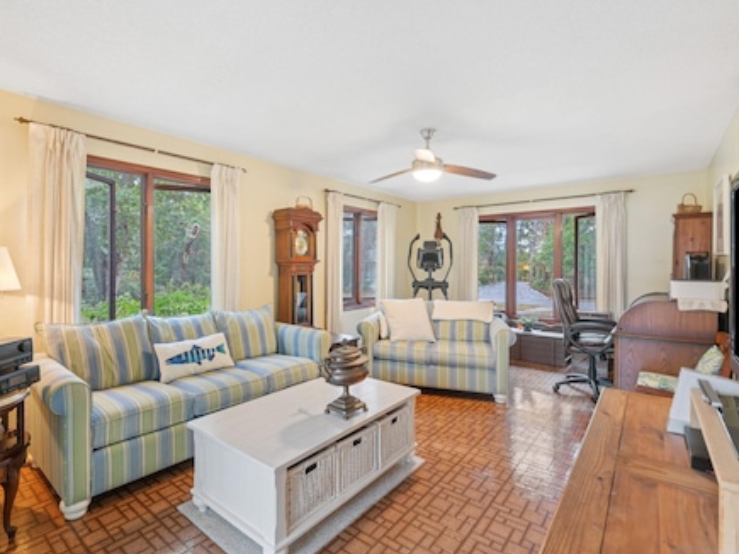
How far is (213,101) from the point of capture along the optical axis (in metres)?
2.53

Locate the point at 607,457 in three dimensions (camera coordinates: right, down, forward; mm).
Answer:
(623, 482, 1215)

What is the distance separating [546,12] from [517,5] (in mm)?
146

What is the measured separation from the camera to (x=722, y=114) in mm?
3131

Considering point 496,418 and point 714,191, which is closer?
point 496,418

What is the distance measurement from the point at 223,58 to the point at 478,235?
496 cm

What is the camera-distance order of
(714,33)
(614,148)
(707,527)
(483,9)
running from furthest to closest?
(614,148), (714,33), (483,9), (707,527)

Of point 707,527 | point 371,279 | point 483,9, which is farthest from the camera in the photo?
point 371,279

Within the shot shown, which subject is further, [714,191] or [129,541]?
[714,191]

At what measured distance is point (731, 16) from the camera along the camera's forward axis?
1.87 m

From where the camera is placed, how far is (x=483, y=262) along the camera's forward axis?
6432 mm

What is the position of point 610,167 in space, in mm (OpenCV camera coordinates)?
(2546, -1209, 4732)

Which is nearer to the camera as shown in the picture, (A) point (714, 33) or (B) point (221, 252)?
(A) point (714, 33)

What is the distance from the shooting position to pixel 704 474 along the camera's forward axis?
1125 millimetres

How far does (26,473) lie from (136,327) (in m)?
1.01

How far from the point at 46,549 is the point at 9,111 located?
2.50 meters

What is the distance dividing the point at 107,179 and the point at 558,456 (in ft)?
12.2

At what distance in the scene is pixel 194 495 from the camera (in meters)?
1.97

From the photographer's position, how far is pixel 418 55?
2.04 meters

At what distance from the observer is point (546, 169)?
4710 mm

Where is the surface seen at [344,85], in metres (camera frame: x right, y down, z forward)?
(-0.17, -1.15, 2.38)

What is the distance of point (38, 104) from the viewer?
240 centimetres

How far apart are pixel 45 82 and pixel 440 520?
128 inches
